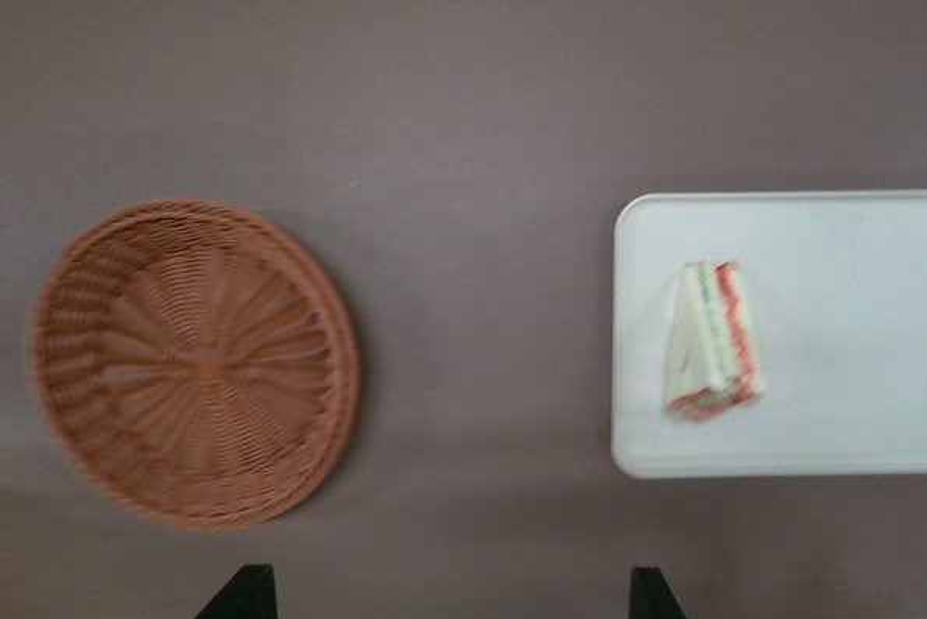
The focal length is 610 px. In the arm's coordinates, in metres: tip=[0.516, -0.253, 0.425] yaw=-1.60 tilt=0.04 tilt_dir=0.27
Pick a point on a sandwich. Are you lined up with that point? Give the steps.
Sandwich: at (712, 340)
Going straight down, the gripper lands at: (493, 381)
Error right in the image ≈ 0.191 m
Error up in the image ≈ 0.041 m
Image right, in the arm's axes = (cos(yaw), sin(yaw)) = (cos(-1.60), sin(-1.60)) = (-0.029, -1.000)
Image up, in the arm's axes = (-sin(yaw), cos(yaw)) = (1.000, -0.029)
Move = error right × image right + error up × image up = 0.191 × (-0.029, -1.000) + 0.041 × (1.000, -0.029) = (0.035, -0.192) m
Goal = tip + move = (0.516, -0.253) + (0.035, -0.192) = (0.551, -0.445) m
Length of the move = √(0.035² + (-0.192)²) = 0.195 m
Lined up (within 0.02 m)? 0.195 ≥ 0.02, so no
